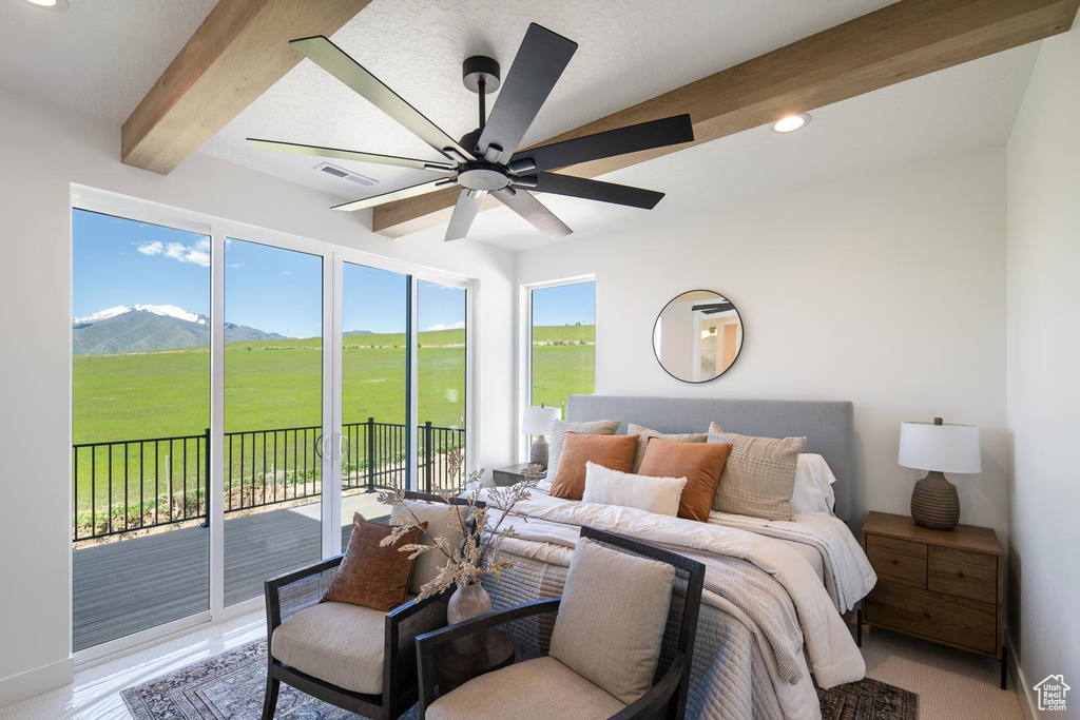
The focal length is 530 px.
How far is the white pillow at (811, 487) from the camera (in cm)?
304.7
